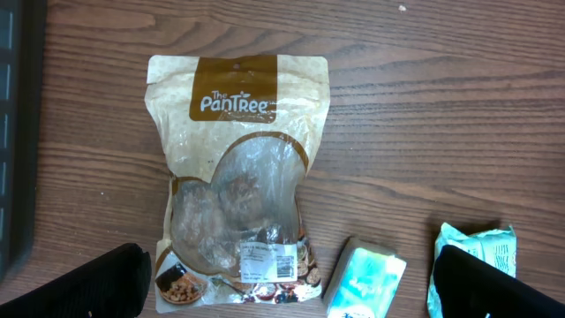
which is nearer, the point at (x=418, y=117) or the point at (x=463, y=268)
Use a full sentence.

In this photo, of the point at (x=418, y=117) and the point at (x=463, y=268), the one closer to the camera is the point at (x=463, y=268).

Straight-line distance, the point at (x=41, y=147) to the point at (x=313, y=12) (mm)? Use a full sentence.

The point at (x=41, y=147) and the point at (x=313, y=12) sit about 275 millimetres from each other.

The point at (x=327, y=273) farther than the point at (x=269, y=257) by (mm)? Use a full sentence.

The camera's distance to the point at (x=327, y=273) is greater than its distance to the point at (x=269, y=257) by 38 millimetres.

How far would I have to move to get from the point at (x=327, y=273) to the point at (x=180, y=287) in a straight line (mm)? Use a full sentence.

The estimated distance from the point at (x=180, y=287) to the point at (x=327, y=273) is 138 millimetres.

